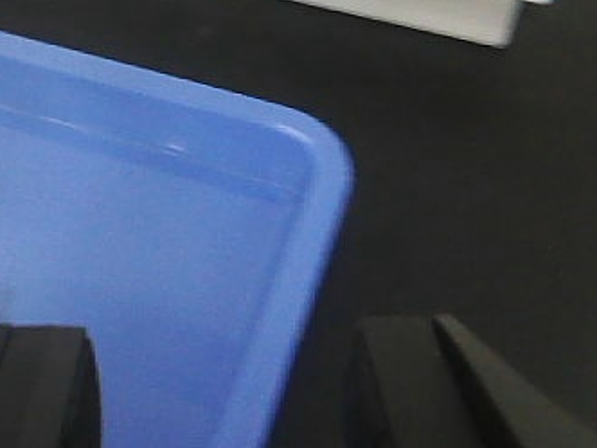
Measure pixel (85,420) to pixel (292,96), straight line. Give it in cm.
36.0
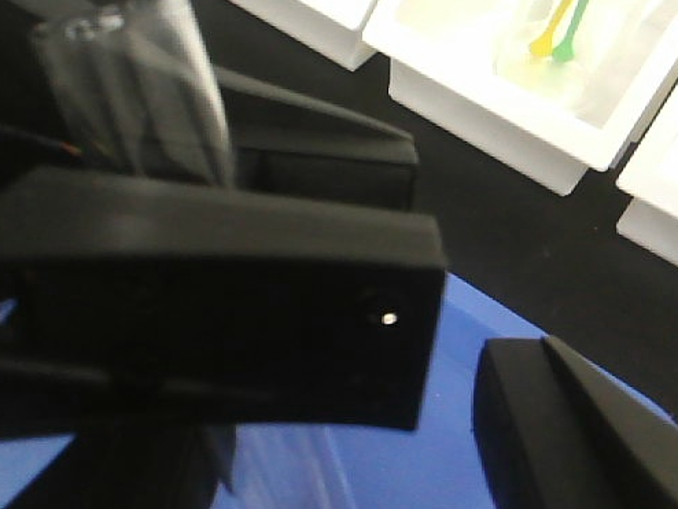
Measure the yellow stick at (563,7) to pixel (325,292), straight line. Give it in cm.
37.8
